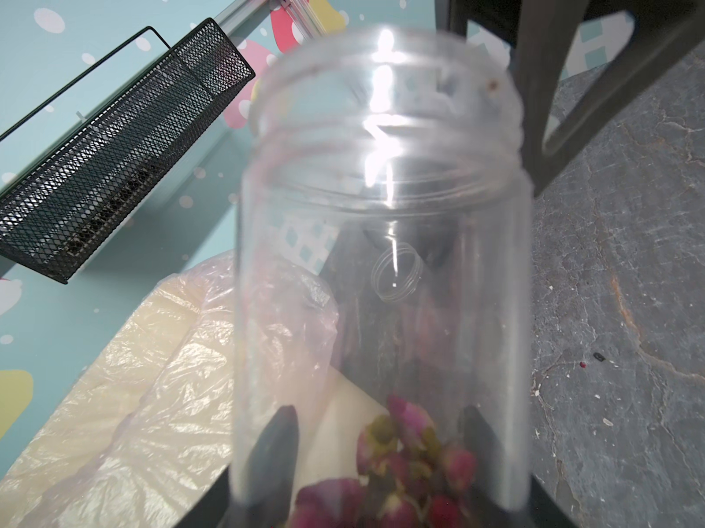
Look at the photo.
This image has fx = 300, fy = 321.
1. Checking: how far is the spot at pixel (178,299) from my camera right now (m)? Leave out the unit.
0.32
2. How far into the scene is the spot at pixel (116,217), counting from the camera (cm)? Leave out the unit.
37
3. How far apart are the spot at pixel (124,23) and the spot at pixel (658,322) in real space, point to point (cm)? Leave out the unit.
83
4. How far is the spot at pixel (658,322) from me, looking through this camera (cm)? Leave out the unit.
24
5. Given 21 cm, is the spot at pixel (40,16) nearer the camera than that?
No
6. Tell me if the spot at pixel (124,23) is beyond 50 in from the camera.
No
